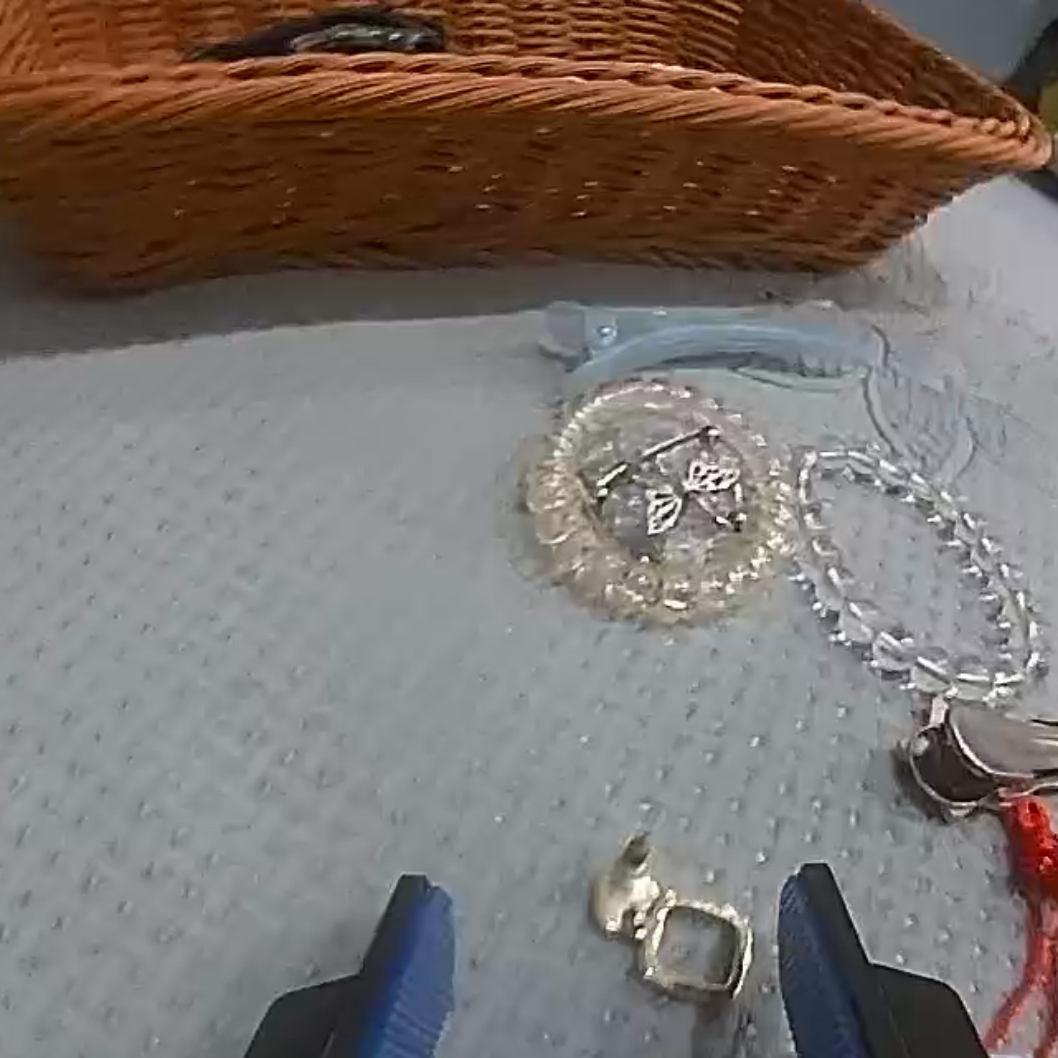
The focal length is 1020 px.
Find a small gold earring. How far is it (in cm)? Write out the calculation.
Position in the image: (675, 939)
Endpoints: (599, 869), (740, 991)
Apparent size = √((740 − 599)² + (991 − 869)²) = 186 px
Actual size ≈ 2.6 cm
Distance = focal length × actual size ÷ apparent size = 1020 × 2.6 ÷ 186 = 14.3 cm
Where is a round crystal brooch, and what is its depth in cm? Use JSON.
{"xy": [659, 527], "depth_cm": 18.3}
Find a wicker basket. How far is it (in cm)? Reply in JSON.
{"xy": [461, 106], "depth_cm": 17.2}
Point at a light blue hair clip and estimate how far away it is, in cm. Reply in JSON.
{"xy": [725, 337], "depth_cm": 22.2}
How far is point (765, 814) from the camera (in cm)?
15.1
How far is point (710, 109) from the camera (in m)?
0.193
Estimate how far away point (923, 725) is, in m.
0.170
